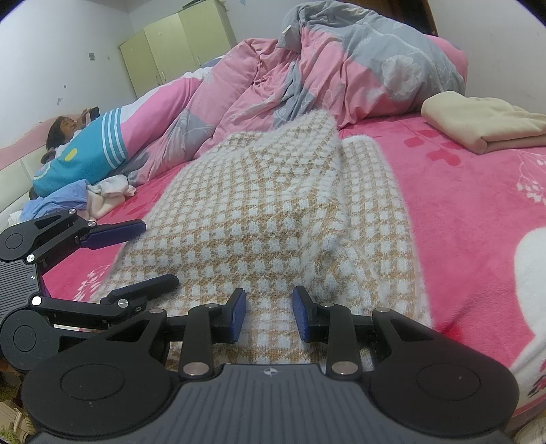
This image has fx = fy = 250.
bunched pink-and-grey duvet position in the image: x=341, y=68
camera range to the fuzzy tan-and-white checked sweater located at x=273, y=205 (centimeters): 16
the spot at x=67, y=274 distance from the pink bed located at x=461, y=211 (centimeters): 60
